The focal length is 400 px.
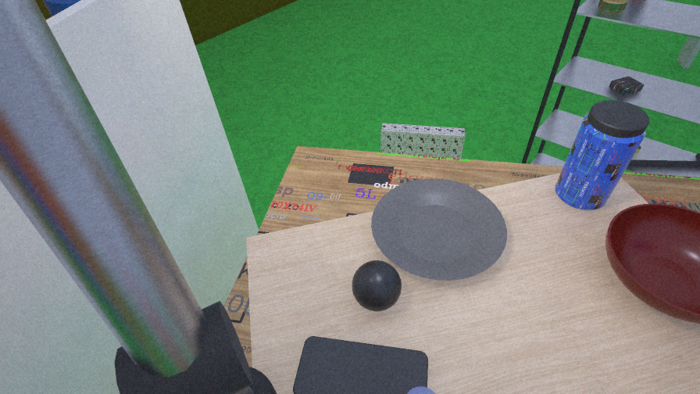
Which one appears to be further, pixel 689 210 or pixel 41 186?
pixel 689 210

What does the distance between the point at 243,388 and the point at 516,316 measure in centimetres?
34.0

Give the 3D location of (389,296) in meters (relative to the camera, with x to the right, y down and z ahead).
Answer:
(0.047, 0.118, 0.471)

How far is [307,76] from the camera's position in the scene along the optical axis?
283.6cm

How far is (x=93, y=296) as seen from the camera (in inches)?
9.48

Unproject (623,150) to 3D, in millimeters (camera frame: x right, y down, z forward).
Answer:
(356, -60, 515)

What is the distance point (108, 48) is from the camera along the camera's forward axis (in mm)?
487

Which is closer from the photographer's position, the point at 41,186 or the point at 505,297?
the point at 41,186

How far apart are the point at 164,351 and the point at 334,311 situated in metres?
0.266

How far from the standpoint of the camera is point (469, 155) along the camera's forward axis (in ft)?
6.975

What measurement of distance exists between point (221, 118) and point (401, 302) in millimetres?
2281

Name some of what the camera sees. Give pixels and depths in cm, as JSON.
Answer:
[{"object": "plate", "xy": [439, 229], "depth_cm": 59.0}, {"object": "ball", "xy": [376, 285], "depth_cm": 46.7}, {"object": "jar", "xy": [601, 153], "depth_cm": 52.8}]

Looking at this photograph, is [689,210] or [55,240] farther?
[689,210]

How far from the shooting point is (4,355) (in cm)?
39.7

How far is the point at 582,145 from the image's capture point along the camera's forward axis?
54.6 centimetres

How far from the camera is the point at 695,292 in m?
0.495

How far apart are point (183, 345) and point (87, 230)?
108mm

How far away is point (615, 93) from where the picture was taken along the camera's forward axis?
1.503m
